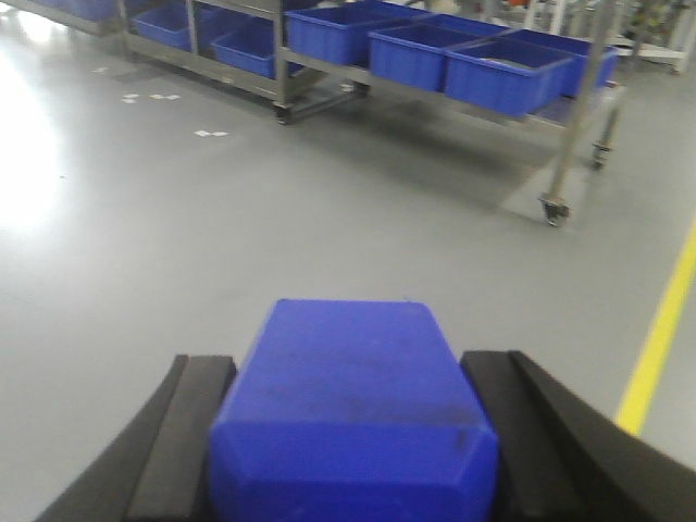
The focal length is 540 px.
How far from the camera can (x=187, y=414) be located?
9.8 cm

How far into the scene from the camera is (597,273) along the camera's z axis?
6.058 feet

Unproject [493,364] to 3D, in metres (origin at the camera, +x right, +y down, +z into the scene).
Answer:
(0.031, 0.026, 0.114)

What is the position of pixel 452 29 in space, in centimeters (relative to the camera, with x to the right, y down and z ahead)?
(50.4, -99.9, 254.0)

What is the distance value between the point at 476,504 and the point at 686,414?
1595 millimetres

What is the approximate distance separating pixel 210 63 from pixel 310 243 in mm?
1732

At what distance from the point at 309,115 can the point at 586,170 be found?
1426 millimetres

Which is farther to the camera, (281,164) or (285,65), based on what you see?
(285,65)

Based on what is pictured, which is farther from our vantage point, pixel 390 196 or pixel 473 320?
pixel 390 196

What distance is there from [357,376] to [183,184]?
226.4cm

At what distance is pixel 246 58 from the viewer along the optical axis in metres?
2.937

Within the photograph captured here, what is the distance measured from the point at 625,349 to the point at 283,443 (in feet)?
5.594

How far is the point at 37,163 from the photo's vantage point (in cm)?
234.7

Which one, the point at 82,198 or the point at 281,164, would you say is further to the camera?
the point at 281,164

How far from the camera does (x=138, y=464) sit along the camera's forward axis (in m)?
0.085

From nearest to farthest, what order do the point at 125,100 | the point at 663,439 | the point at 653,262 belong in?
1. the point at 663,439
2. the point at 653,262
3. the point at 125,100

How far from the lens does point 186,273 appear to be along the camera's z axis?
177.0cm

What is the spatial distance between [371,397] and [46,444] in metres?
1.401

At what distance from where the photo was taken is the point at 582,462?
0.269ft

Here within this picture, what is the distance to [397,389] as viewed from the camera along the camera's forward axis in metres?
0.097

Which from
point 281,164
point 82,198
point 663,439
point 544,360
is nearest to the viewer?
point 663,439

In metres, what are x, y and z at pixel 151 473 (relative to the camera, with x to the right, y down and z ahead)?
(-0.030, 0.036, 0.083)

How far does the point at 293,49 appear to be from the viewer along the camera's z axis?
259.6cm
